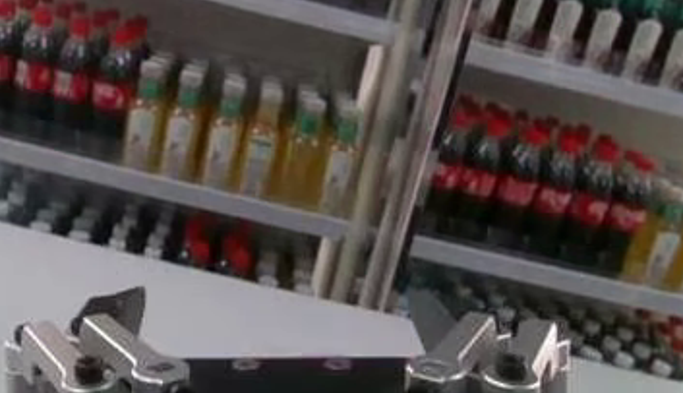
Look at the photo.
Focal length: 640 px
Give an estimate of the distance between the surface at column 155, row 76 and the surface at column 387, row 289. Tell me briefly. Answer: Roughly 536 mm.
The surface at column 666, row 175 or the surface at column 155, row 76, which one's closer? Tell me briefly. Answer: That would be the surface at column 155, row 76.
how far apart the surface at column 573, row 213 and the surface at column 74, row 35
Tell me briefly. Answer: Looks like 951 mm.
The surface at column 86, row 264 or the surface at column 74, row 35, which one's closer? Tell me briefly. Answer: The nearer one is the surface at column 86, row 264.
